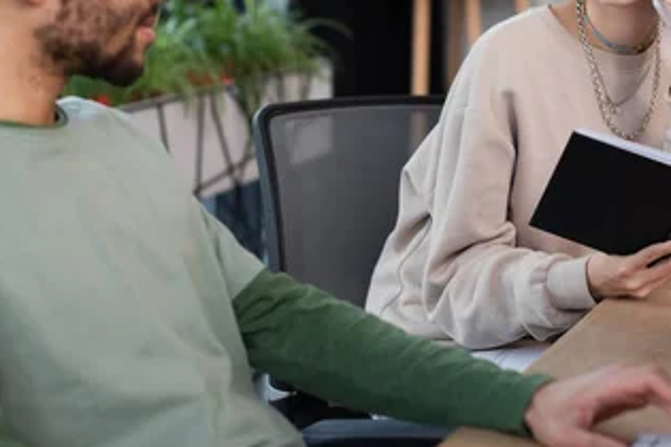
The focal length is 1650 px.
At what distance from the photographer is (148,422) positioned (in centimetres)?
142

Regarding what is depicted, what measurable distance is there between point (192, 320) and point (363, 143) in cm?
102

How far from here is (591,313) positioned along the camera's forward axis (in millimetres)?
1964

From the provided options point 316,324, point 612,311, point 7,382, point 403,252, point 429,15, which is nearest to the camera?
point 7,382

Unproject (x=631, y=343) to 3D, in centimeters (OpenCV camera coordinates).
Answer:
(33, 13, 182)

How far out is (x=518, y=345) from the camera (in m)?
2.23

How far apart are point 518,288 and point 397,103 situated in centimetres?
51

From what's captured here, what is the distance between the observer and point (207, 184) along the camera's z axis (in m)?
4.22

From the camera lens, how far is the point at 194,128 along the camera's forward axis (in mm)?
4135

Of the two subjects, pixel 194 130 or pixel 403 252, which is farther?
pixel 194 130

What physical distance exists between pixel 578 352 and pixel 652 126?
70cm

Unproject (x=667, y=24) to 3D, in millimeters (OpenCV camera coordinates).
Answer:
(476, -285, 2351)

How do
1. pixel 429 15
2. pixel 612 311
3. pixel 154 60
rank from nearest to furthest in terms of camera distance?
pixel 612 311
pixel 154 60
pixel 429 15

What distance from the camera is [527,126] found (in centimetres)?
227

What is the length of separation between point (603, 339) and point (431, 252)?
438 mm

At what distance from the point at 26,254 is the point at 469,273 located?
3.05ft

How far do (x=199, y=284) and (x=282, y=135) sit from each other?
0.85m

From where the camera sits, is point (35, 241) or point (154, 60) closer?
point (35, 241)

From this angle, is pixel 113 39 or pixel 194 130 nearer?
pixel 113 39

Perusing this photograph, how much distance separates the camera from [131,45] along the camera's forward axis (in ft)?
4.83

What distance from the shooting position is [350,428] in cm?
186

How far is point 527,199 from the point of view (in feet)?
7.48

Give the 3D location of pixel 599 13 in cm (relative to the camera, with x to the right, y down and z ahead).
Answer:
(38, -30, 239)
